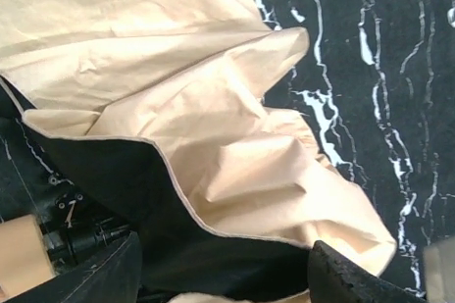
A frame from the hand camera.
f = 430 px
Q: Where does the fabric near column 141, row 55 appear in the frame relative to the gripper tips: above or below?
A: Above.
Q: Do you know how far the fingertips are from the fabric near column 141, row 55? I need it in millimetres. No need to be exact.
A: Around 94 millimetres.
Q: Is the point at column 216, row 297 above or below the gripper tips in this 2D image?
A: Below.
